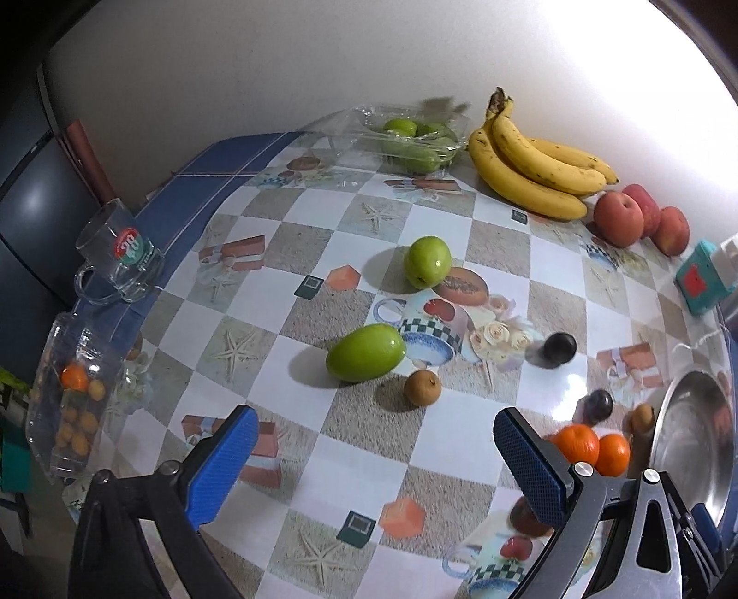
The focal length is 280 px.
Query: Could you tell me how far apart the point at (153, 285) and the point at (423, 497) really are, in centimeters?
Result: 37.1 centimeters.
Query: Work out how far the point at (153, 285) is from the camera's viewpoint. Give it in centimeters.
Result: 27.6 centimeters.
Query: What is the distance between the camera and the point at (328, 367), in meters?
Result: 0.197 meters.
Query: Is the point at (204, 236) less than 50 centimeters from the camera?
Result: Yes.
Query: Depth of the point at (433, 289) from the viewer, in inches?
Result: 9.6 inches.
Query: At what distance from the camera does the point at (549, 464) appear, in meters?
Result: 0.066 meters.
